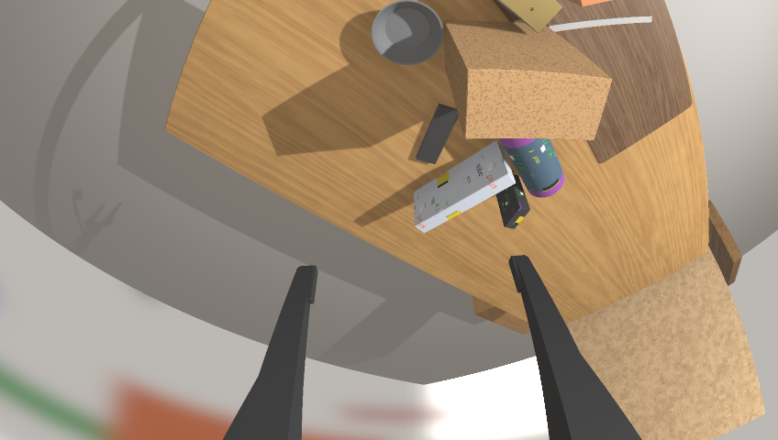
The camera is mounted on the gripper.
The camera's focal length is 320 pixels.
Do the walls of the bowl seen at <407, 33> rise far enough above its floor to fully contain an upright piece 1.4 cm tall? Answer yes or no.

yes

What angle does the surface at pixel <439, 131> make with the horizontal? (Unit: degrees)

0 deg

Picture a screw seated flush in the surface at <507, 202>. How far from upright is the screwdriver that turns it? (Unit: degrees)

90 deg

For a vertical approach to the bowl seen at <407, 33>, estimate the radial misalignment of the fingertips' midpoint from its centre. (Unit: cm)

1.0 cm

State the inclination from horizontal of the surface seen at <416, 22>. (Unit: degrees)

0 deg

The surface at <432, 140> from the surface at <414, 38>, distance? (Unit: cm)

15.9 cm

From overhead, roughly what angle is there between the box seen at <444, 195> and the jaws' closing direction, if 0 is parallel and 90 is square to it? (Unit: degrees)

42 deg

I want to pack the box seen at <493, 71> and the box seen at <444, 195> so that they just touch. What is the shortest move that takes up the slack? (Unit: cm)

12.0 cm

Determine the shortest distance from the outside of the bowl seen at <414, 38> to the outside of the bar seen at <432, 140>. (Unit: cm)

8.1 cm

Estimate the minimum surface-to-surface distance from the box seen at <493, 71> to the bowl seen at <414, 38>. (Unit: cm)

0.4 cm

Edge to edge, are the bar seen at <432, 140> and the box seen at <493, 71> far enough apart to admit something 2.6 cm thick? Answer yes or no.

yes

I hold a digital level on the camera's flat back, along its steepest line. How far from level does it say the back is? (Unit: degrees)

49 deg

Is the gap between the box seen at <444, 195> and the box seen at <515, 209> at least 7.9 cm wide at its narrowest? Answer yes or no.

no

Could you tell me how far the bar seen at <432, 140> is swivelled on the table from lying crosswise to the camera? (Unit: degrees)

75 deg

